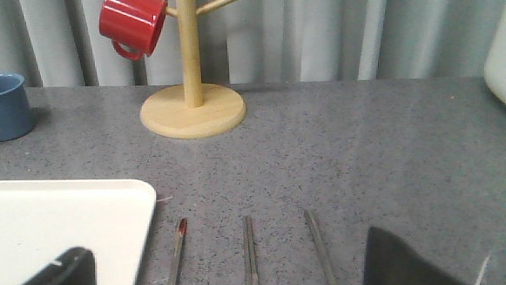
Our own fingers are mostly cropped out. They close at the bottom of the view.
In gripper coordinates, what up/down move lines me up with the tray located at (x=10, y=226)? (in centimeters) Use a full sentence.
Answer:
The gripper's vertical error to the tray located at (x=10, y=226), expressed in its own frame, is 13.8 cm down.
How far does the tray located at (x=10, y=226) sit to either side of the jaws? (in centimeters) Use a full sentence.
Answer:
For the fingers to line up with the tray located at (x=10, y=226), the hand should shift 21.3 cm to the left.
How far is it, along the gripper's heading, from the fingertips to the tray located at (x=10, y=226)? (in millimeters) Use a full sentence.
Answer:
Moving straight along its axis, the tool tip reaches the level of the tray located at (x=10, y=226) after 269 mm.
